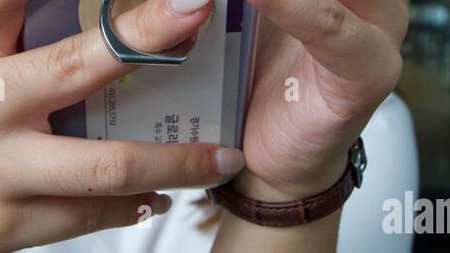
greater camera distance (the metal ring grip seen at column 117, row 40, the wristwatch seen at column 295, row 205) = wristwatch
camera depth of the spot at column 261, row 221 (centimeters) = 44.8
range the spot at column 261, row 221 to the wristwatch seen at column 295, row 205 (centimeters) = 1.6
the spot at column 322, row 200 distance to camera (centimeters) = 43.8
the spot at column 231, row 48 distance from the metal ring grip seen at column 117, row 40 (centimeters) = 6.1
